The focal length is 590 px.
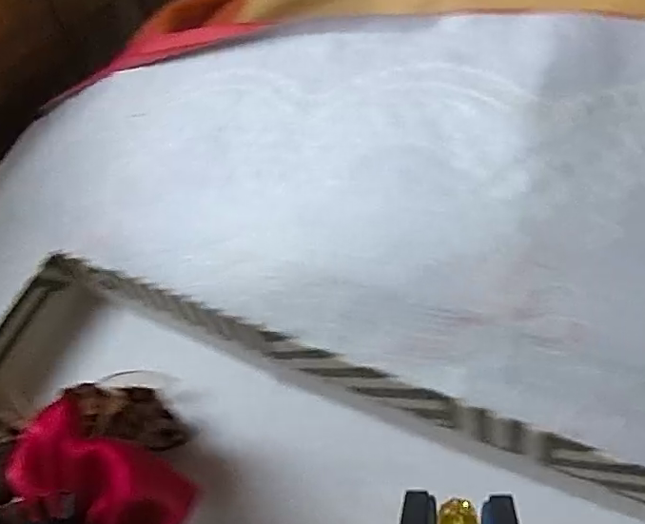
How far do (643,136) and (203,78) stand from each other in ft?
0.72

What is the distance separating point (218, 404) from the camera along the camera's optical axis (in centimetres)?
22.1

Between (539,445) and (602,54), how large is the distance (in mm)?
145

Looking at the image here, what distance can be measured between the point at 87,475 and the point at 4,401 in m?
0.10

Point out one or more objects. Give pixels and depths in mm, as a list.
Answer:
- red bow [95,482]: 155 mm
- tray [523,449]: 149 mm

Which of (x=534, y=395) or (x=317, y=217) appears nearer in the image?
(x=534, y=395)

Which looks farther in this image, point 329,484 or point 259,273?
point 259,273

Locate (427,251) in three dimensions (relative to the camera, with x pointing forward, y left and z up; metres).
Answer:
(0.200, -0.036, 0.004)

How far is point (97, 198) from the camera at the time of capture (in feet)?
1.03

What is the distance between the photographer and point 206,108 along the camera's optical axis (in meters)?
0.29

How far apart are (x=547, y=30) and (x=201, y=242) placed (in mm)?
168

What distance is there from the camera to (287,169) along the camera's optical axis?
0.806ft

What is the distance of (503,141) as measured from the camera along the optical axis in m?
0.20

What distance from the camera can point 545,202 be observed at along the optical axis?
0.18 meters

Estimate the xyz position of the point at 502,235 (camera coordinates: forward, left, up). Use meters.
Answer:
(0.189, -0.060, 0.010)

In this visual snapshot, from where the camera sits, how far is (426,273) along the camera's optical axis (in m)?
0.20

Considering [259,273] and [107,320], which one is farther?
[107,320]

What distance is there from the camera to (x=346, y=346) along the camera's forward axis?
204mm
